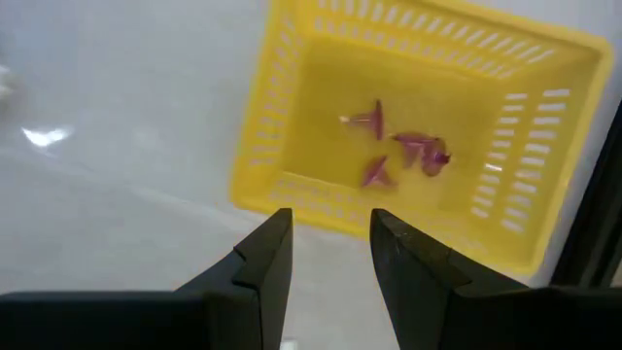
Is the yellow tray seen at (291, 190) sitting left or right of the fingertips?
Left

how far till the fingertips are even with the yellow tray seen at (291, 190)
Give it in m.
About 0.070 m

